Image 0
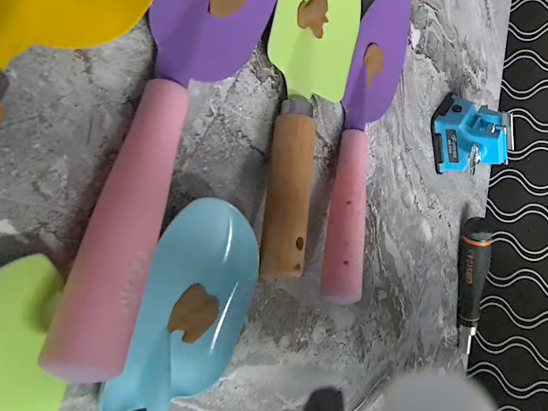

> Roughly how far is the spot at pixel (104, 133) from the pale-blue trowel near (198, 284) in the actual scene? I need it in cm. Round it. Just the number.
8
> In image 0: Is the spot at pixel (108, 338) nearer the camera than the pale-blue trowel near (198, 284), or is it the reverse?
spot at pixel (108, 338)
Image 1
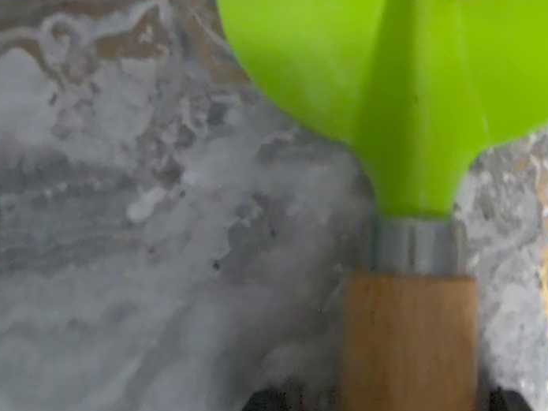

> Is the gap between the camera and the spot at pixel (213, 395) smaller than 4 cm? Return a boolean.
false
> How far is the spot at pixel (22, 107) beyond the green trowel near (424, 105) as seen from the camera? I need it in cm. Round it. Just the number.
2
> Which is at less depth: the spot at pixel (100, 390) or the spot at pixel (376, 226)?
spot at pixel (376, 226)
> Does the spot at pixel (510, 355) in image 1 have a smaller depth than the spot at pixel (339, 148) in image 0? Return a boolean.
true
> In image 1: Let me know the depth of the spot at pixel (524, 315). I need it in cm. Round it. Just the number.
9
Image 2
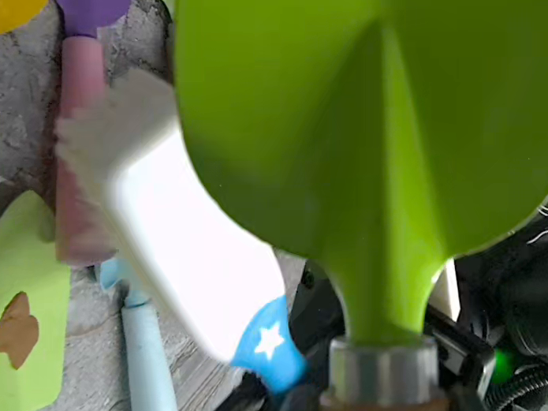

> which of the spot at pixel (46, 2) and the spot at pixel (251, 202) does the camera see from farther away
spot at pixel (46, 2)
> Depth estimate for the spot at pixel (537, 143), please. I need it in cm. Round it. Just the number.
8
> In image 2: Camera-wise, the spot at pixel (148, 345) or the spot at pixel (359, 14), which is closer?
spot at pixel (359, 14)
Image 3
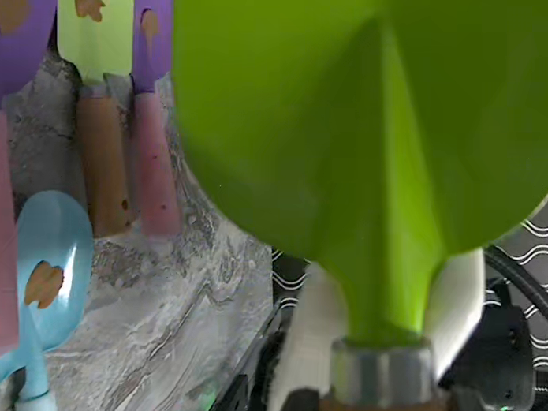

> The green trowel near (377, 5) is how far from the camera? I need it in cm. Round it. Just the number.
8
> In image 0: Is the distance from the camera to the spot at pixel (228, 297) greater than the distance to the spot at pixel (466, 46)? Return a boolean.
false
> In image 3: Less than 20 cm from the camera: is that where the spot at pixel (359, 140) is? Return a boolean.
true
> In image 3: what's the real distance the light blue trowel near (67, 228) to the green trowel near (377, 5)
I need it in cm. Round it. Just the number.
29
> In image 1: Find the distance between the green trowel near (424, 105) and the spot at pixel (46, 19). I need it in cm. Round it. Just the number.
7
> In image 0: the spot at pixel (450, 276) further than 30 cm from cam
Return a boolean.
true
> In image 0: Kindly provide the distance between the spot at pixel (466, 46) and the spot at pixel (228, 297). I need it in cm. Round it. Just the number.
39
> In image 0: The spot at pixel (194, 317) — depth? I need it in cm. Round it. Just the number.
27
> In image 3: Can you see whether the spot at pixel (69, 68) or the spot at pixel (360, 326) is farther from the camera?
spot at pixel (69, 68)
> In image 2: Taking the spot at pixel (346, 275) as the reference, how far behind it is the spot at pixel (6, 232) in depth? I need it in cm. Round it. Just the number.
17
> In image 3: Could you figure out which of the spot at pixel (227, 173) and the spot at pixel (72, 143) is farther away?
spot at pixel (72, 143)
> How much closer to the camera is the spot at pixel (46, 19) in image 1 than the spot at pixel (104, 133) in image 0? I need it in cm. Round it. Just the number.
12
